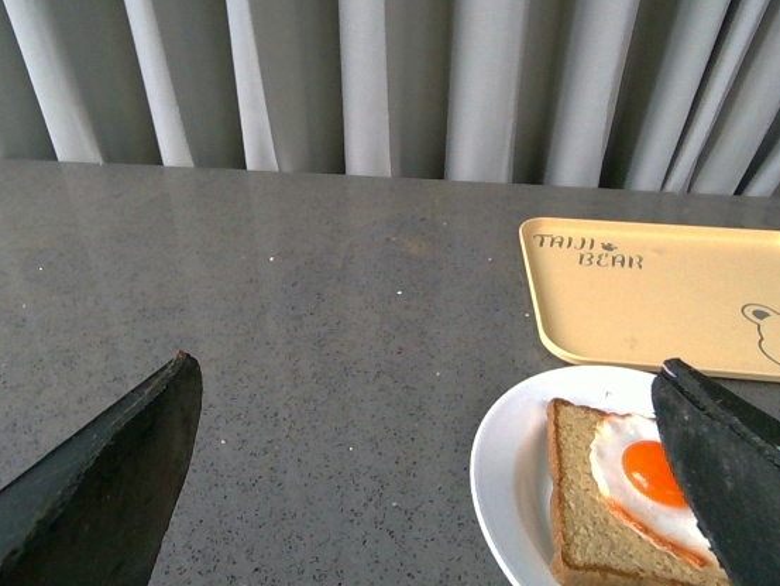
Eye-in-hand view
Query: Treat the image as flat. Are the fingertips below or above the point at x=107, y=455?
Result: above
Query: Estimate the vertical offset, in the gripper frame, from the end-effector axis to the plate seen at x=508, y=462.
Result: 20.9 cm down
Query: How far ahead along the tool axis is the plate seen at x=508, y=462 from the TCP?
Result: 15.2 cm
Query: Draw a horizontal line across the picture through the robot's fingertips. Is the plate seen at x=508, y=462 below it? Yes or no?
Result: yes
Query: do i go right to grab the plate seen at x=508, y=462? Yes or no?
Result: yes
